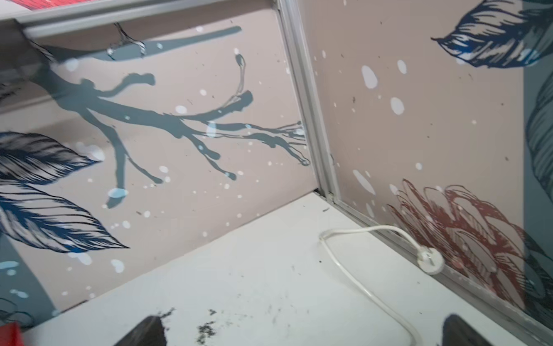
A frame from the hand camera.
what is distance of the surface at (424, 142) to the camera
0.341 meters.
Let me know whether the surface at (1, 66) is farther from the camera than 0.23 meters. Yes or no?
Yes.
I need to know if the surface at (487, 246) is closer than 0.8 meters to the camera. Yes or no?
Yes.
